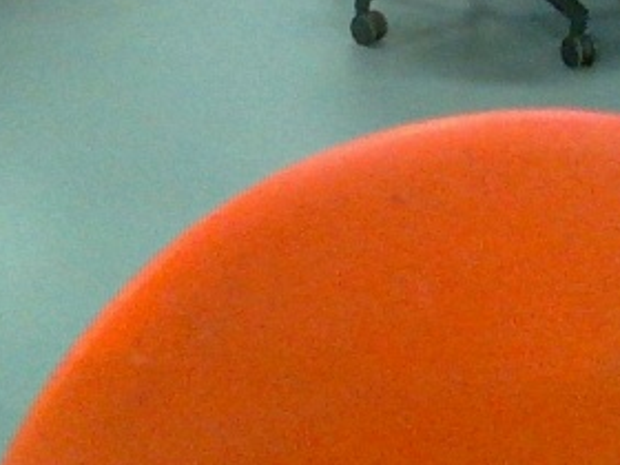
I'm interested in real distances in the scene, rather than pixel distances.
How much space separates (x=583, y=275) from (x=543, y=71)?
4.776 feet

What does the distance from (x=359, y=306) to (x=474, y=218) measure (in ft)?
0.051

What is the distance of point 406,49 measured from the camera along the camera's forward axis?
153.2 cm

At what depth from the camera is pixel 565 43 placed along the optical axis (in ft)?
4.849

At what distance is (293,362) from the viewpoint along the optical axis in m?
0.086

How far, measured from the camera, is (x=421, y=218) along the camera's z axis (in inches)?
3.61

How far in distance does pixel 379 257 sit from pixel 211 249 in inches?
0.67

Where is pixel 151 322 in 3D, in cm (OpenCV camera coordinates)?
(-1.5, 0.8, 8.7)

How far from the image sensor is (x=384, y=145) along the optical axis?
98mm

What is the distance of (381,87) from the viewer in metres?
1.410

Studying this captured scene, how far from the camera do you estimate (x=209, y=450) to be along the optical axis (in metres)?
0.083

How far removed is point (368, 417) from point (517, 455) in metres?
0.014

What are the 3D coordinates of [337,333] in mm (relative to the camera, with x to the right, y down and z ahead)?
(3, 10, 88)

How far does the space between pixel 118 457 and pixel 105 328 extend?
13 mm

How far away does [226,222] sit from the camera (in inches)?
3.66

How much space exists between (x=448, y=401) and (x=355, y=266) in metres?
0.016

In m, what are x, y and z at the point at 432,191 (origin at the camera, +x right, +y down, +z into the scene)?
(0.013, -0.004, 0.093)

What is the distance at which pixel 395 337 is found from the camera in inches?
3.45
